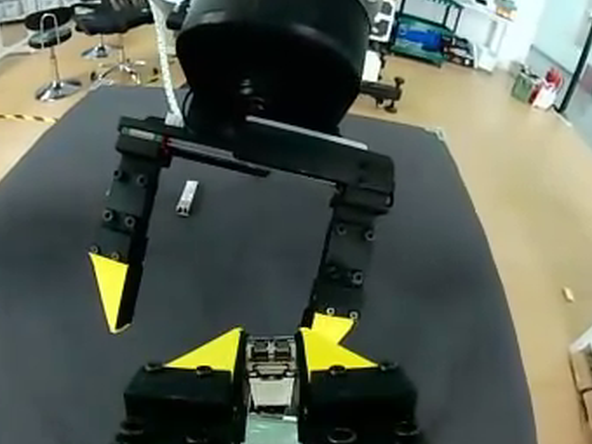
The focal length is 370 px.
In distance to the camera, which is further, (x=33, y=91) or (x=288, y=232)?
(x=33, y=91)

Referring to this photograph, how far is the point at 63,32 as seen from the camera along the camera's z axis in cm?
180.9

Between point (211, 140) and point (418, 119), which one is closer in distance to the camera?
point (211, 140)

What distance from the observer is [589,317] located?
1283 millimetres

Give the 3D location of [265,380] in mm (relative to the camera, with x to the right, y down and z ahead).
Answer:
(-9, 50, 107)

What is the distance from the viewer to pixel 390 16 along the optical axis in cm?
293.3

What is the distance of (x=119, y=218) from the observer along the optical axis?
15.8cm

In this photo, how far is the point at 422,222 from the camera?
0.456 m

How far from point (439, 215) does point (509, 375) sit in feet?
0.773

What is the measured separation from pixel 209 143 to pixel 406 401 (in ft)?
0.440

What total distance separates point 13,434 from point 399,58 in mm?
3856

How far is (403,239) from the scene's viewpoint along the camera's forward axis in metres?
0.430

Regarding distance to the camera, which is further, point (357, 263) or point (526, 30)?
point (526, 30)

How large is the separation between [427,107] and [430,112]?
0.290 feet

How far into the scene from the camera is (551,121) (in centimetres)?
295.6

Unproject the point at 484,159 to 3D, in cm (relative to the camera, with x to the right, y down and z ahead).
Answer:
(122.0, -38.9, 212.8)

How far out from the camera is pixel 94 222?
378 mm

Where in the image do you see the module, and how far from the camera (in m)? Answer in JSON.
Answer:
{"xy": [269, 366], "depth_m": 0.106}
